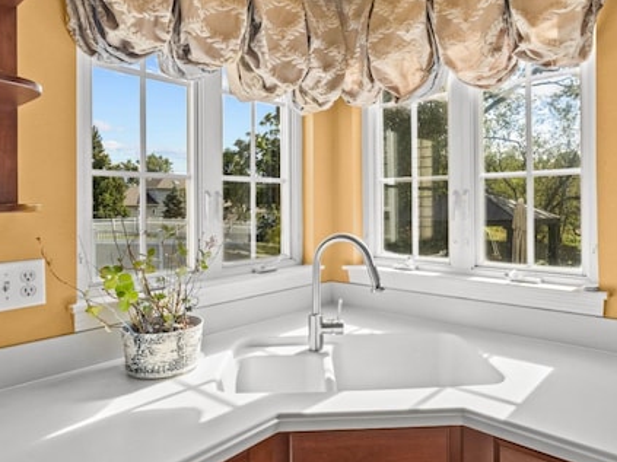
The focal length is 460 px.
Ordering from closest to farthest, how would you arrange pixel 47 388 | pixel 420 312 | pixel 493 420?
1. pixel 493 420
2. pixel 47 388
3. pixel 420 312

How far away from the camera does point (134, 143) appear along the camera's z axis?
62.3 inches

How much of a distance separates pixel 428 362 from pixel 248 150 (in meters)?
1.13

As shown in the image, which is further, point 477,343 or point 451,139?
point 451,139

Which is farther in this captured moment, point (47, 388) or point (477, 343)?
point (477, 343)

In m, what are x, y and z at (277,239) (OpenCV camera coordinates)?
(-0.14, 0.04, 2.13)

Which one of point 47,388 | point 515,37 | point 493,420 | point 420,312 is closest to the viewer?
point 493,420

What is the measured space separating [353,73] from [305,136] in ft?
1.26

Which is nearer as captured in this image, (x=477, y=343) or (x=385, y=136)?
(x=477, y=343)

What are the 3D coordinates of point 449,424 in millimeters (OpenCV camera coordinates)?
(334, 455, 1061)

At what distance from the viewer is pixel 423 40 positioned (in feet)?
5.61

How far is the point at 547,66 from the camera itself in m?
1.48

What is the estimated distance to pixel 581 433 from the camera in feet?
2.98

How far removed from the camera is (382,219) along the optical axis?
7.09 feet

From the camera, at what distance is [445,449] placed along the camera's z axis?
1070 mm

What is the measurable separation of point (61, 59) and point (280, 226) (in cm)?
110

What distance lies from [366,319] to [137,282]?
90 cm

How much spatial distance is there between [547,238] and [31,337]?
1.70 m

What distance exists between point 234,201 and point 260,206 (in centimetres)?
16

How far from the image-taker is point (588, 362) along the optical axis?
1.32m

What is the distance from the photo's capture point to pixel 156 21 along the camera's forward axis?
4.56 feet

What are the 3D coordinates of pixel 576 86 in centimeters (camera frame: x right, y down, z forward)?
(94, -50, 154)

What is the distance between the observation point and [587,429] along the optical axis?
3.04ft
